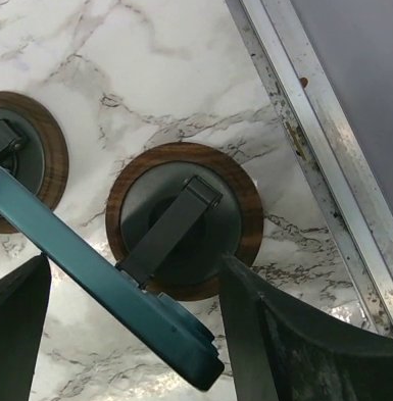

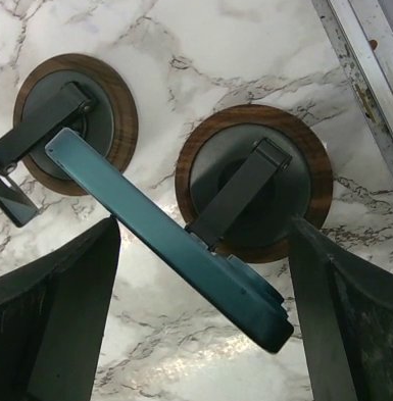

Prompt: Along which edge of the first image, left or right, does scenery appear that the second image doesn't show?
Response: right

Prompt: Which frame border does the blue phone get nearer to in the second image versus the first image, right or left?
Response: right

